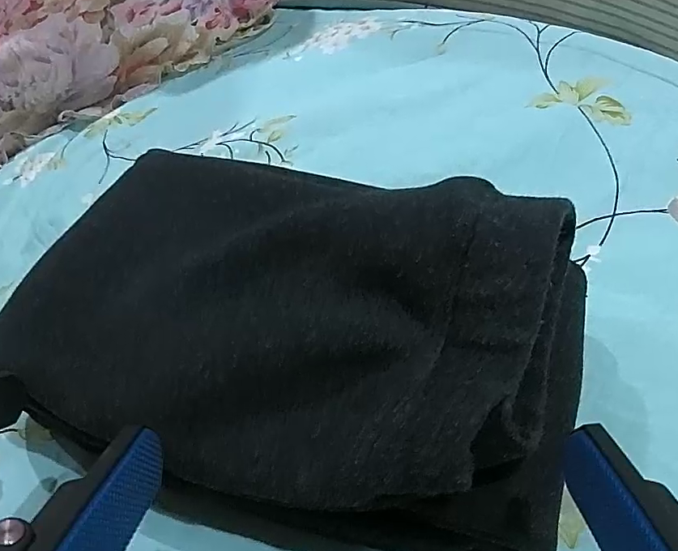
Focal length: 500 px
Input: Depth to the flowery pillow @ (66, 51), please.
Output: Around 41 cm.
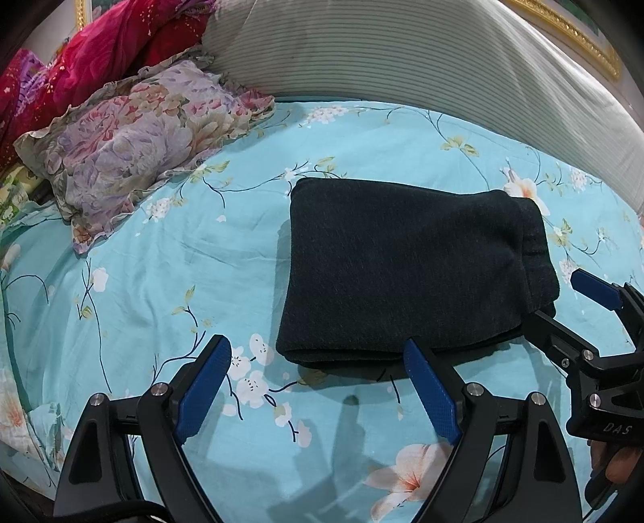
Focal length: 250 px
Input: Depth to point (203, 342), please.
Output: Around 20 cm.
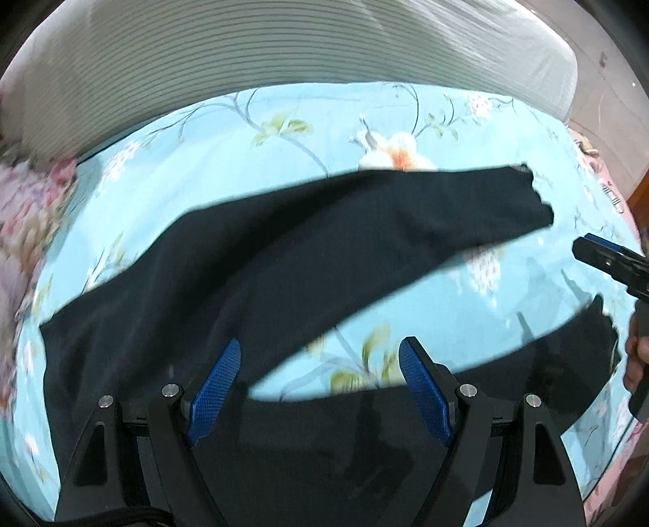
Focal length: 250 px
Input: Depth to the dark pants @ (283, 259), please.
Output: Around 19 cm.
